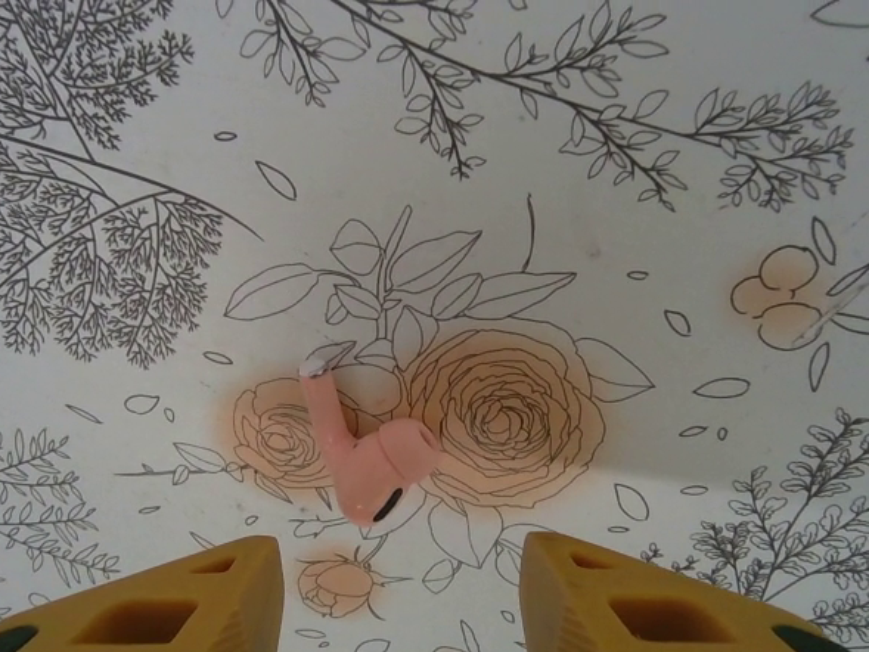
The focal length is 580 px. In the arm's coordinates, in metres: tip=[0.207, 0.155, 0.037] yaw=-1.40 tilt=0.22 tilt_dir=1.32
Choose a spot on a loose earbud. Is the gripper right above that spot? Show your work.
Loose earbud: at (363, 469)
Spot straight below the gripper: (425, 481)
Offset right in the image ≈ -0.012 m
Offset up in the image ≈ 0.002 m
Image right, in the arm's axes = (cos(yaw), sin(yaw)) = (cos(-1.40), sin(-1.40)) = (0.170, -0.985)
Image up, in the arm's axes = (-sin(yaw), cos(yaw)) = (0.985, 0.170)
Move = offset right * image right + offset up * image up = -0.012 * (0.170, -0.985) + 0.002 * (0.985, 0.170) = (0.000, 0.012) m
Goal = tip + move = (0.207, 0.155) + (0.000, 0.012) = (0.207, 0.167) m
Distance to move = sqrt(0.000^2 + 0.012^2) = 0.012 m
Lined up (within 0.02 m)? 0.012 < 0.02, so yes
